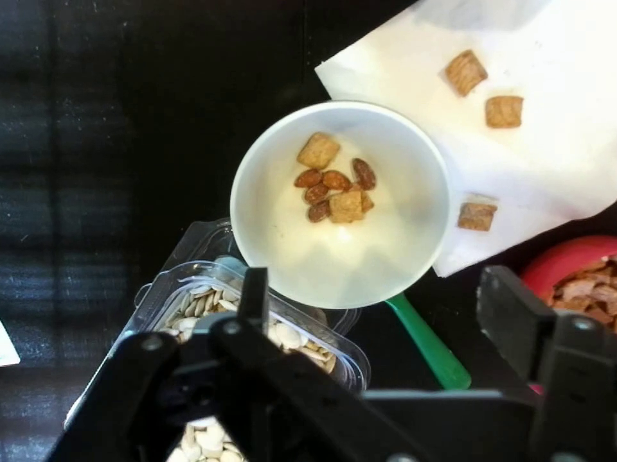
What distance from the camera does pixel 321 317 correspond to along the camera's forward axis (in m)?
0.28

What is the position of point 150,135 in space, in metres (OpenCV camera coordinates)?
(-0.100, -0.060, 0.293)

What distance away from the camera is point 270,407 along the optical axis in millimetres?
92

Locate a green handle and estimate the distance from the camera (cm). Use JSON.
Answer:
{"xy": [434, 350], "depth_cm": 34.1}

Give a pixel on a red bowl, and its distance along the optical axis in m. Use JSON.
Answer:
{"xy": [560, 260], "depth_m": 0.293}

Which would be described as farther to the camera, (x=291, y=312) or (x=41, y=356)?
(x=41, y=356)

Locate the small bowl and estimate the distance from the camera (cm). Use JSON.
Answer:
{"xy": [400, 221], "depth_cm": 27.6}

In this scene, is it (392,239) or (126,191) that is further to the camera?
(126,191)

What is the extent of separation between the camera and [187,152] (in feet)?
0.97

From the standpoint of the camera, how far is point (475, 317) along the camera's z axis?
0.34 metres

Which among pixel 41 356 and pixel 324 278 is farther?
pixel 41 356

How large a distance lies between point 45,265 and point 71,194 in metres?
0.06

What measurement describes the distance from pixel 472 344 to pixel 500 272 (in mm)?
216

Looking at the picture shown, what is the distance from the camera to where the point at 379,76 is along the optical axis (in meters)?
0.27

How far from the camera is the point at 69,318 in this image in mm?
349

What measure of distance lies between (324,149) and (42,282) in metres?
0.23

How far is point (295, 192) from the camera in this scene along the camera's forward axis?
287 millimetres

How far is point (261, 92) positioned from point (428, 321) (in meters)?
0.20

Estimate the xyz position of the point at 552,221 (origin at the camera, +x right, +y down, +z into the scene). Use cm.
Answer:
(15.7, -0.6, 31.1)

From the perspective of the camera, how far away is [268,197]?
0.27 m
